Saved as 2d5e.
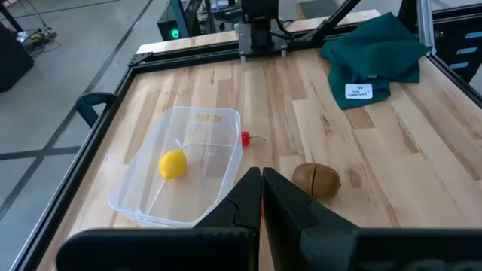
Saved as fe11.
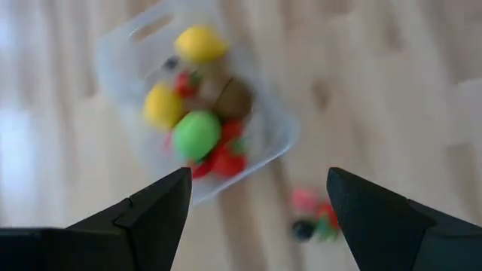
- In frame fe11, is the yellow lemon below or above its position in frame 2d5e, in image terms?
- Above.
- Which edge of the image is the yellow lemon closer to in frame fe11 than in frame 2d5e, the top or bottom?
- Top.
